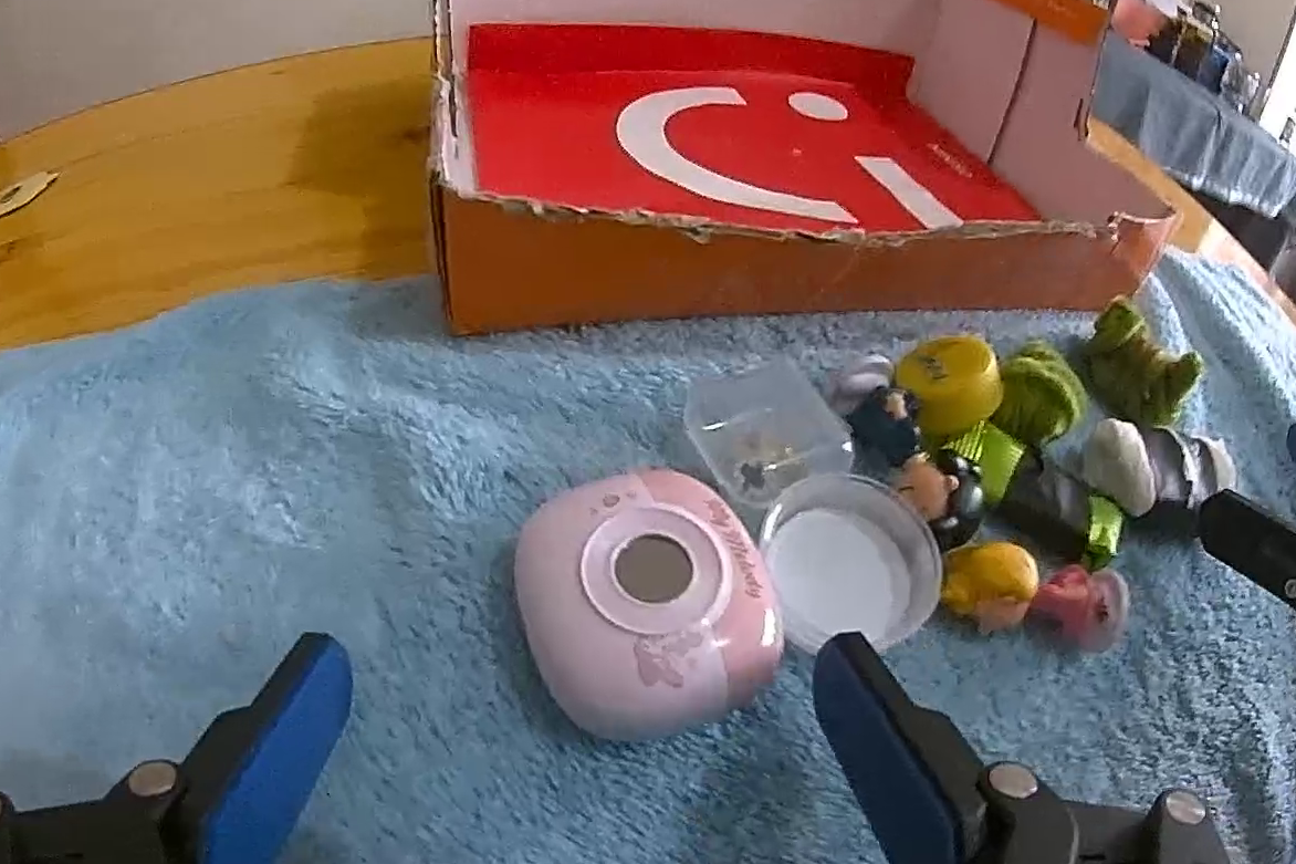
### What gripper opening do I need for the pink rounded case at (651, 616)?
About 45 mm across.

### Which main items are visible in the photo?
Cardboard box, towel, table, pink rounded object, clear containers, small figures

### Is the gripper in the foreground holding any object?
No, the jaws of the gripper are open and are not holding anything.

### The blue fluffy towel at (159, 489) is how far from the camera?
Looks like 151 mm.

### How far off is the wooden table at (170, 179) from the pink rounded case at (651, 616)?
Best guess: 304 mm.

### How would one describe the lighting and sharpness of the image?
The scene is lit well enough to see clearly, although the image is somewhat soft and lacks fine detail.

